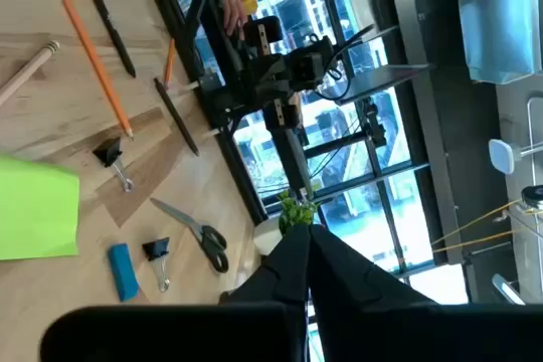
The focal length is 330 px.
To line up with the scissors at (209, 237), the gripper must shift left.
The end effector reaches the blue eraser at (127, 285) with its fingertips after moving 14.5 centimetres left, 13.1 centimetres down and 14.0 centimetres forward.
Along where the gripper points, the separation between its tips and the scissors at (209, 237) is 34.6 centimetres.
In the camera picture, the vertical way to aim at the scissors at (209, 237) is down.
